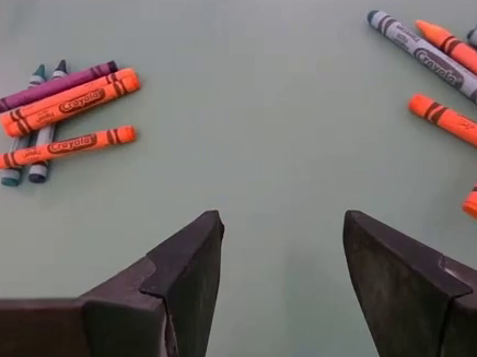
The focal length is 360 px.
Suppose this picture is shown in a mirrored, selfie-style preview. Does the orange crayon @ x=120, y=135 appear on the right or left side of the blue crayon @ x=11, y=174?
Left.
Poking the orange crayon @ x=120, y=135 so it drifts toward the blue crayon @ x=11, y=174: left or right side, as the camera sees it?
Right.
